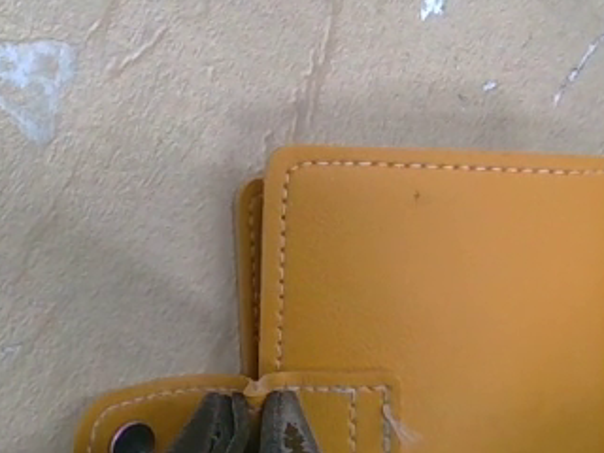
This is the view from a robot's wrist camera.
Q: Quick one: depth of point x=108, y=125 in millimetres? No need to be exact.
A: 146 mm
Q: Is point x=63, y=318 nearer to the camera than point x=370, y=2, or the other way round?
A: point x=63, y=318
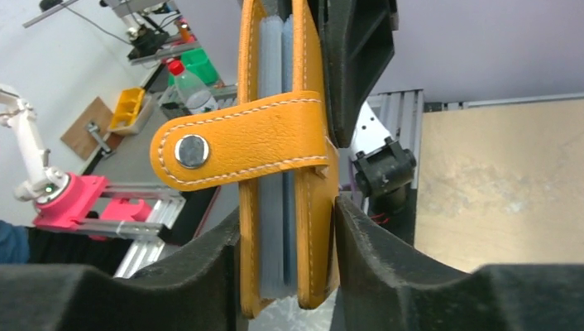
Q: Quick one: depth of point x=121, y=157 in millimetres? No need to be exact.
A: 2703 mm
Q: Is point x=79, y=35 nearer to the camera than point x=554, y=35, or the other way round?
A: point x=554, y=35
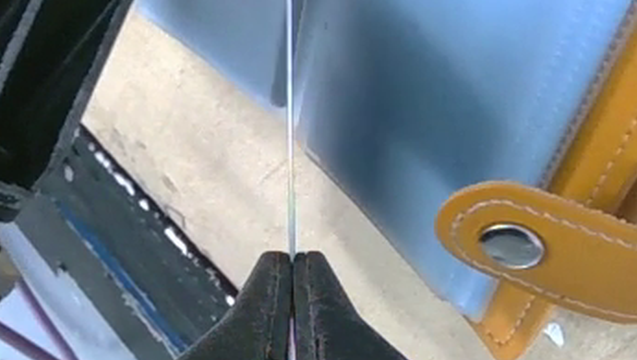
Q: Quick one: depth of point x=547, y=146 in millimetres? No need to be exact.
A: 138 mm
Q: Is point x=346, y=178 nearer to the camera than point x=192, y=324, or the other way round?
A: point x=346, y=178
